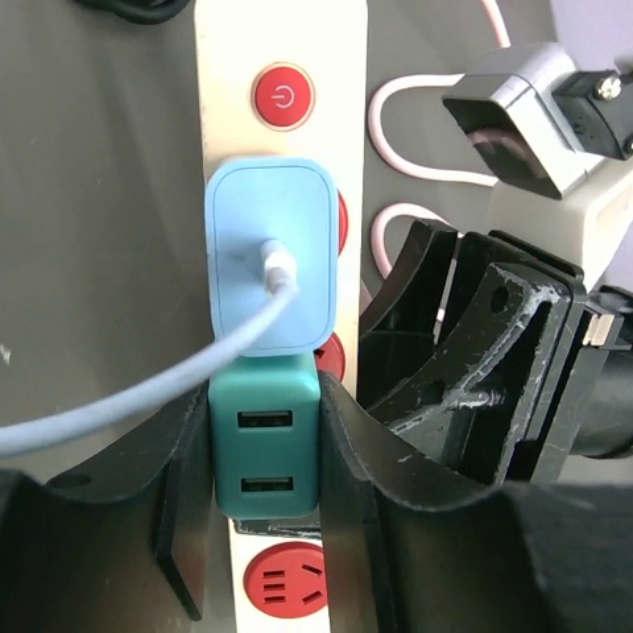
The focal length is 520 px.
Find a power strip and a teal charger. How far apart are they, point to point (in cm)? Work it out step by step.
Power strip: pixel (280, 62), depth: about 12.9 cm
Teal charger: pixel (263, 398), depth: about 11.9 cm
Offset across the image: about 8.3 cm
Depth offset = 12.9 - 11.9 = 1.0 cm
Total distance = sqrt(offset across the image^2 + depth offset^2) = sqrt(8.3^2 + 1.0^2) = 8.4 cm
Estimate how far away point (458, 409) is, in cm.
15.5
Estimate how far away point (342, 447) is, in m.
0.093
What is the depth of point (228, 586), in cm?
23.6
